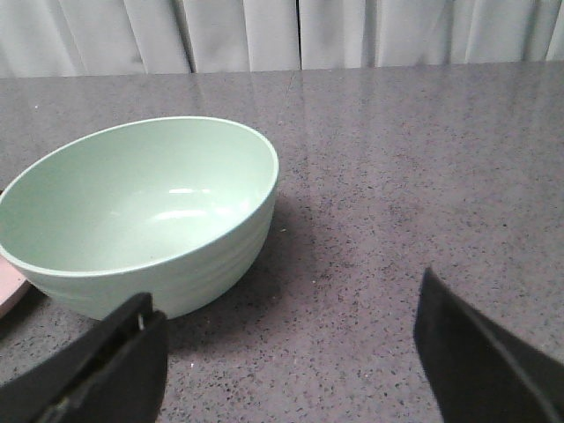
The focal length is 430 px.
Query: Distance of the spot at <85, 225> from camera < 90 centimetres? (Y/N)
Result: Y
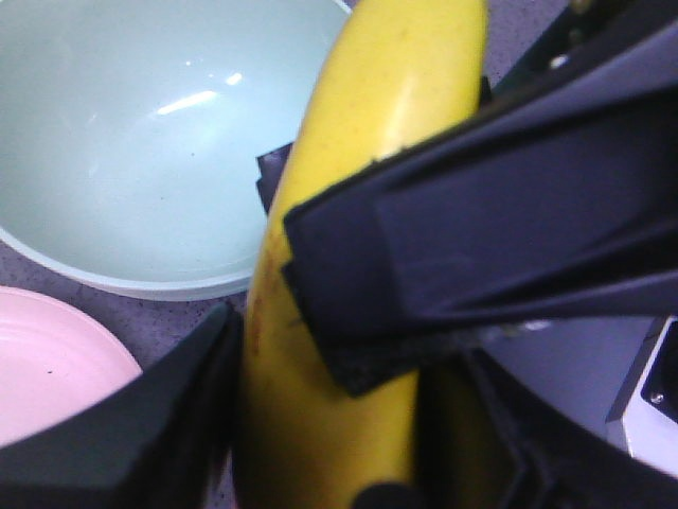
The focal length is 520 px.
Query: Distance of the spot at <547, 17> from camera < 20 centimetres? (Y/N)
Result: N
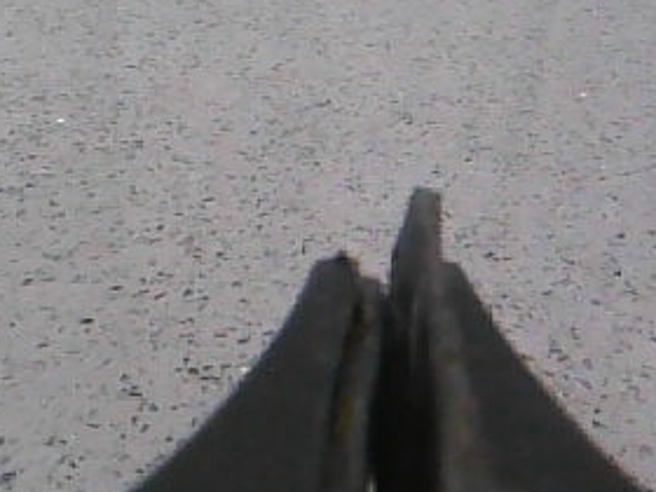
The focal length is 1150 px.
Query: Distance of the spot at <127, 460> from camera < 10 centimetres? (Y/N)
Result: N
